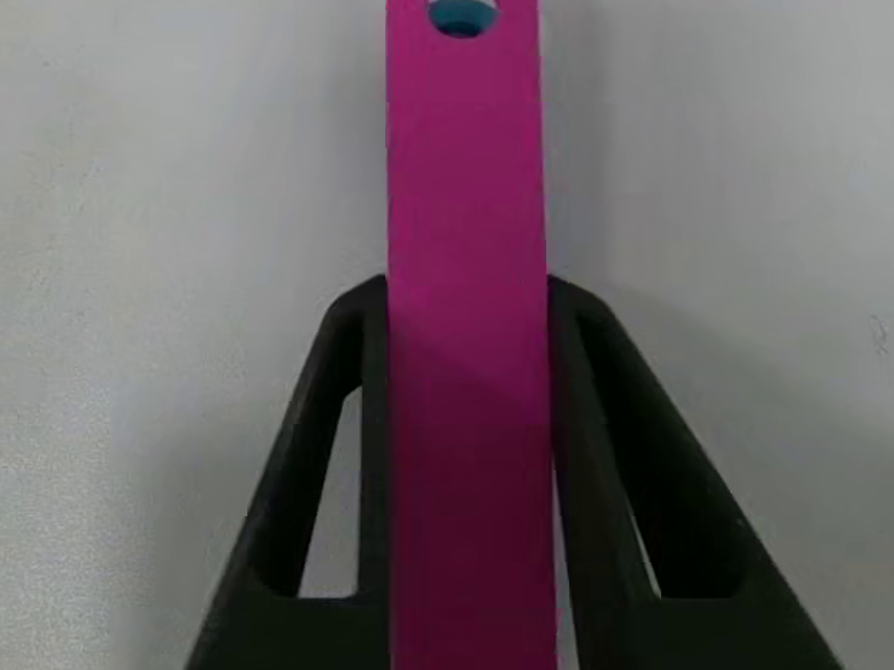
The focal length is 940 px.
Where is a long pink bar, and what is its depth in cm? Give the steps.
Pixel: (464, 281)
Opposite edges: (390, 353), (548, 350)
Size in the image = sqrt((548 - 390)**2 + (353 - 350)**2) = 158 px
True size ~ 1.9 cm
Distance = focal length * true size / size in the image = 940 * 1.9 / 158 = 11.3 cm
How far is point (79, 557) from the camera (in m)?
0.123
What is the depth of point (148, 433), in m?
0.125
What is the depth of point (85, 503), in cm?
12.4
